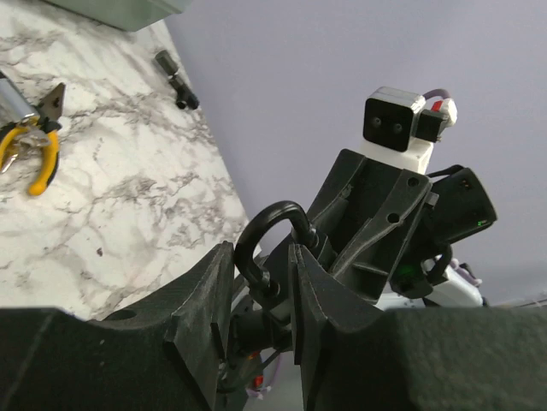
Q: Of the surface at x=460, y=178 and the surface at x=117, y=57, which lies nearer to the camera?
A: surface at x=460, y=178
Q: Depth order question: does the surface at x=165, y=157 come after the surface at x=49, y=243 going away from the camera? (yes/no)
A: yes
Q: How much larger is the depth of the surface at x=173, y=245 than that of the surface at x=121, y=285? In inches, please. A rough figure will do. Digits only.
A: 5
